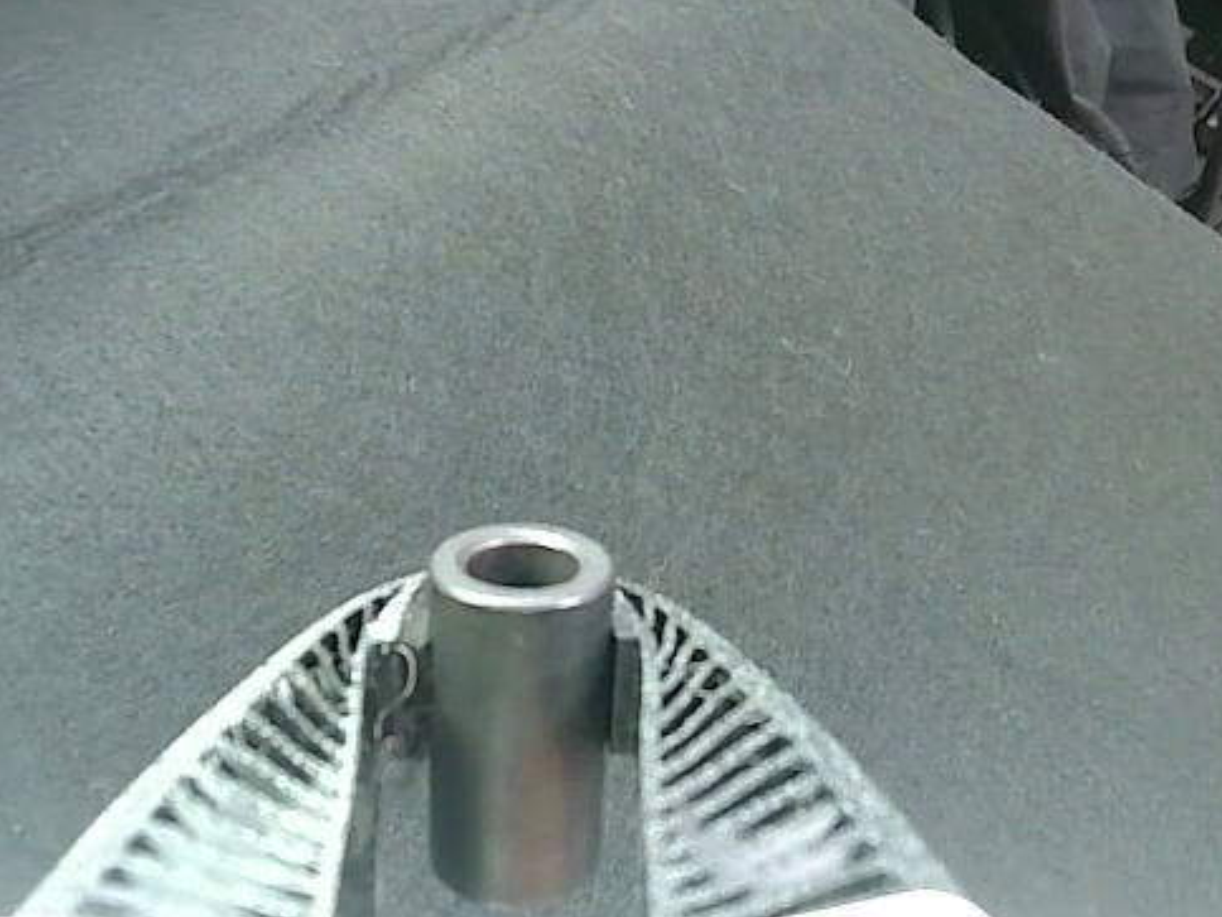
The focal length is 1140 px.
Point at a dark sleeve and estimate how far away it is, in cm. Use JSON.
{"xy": [516, 754], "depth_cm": 12.1}
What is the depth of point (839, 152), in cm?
34.7
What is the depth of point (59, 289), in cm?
24.6
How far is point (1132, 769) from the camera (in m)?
0.244
